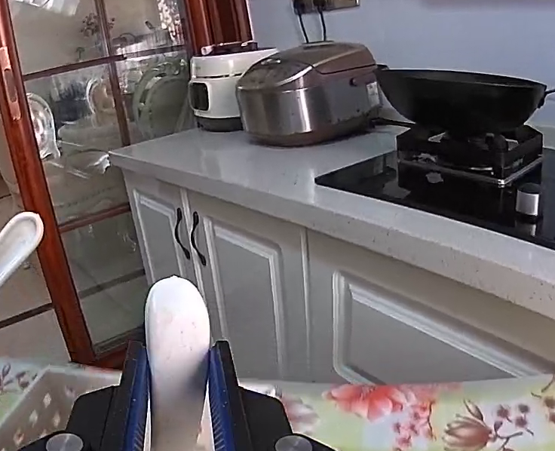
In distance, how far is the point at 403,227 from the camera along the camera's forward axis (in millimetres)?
562

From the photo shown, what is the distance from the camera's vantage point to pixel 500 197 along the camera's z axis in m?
0.61

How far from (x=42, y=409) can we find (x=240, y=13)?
151.0 cm

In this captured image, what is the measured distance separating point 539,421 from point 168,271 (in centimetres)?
105.8

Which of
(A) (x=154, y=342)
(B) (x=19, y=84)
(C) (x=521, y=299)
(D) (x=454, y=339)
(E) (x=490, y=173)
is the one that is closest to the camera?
(A) (x=154, y=342)

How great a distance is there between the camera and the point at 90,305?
1509 mm

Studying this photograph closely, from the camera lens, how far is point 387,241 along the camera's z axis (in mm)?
574

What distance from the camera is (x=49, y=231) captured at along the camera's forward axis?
1310mm

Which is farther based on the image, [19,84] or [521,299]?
[19,84]

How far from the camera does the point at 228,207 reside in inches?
35.32

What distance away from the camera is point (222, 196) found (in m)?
0.86

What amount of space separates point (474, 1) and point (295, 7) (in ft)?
1.97

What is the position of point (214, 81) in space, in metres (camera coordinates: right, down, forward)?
(-0.164, -0.400, 1.246)

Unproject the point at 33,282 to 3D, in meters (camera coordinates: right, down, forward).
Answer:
(-1.360, 0.319, 2.349)

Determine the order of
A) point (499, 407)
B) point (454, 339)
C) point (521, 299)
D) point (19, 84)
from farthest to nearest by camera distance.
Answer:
1. point (19, 84)
2. point (454, 339)
3. point (521, 299)
4. point (499, 407)

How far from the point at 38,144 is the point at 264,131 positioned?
0.74 meters

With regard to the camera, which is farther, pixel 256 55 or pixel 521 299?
pixel 256 55

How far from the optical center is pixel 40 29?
3.940ft

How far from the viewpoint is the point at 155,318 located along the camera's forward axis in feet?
0.38

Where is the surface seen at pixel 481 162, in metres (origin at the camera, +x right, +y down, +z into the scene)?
(0.329, -0.100, 0.689)

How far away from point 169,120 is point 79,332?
806 millimetres

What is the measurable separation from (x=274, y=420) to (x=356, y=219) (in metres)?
0.53

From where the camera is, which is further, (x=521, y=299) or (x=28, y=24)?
(x=28, y=24)
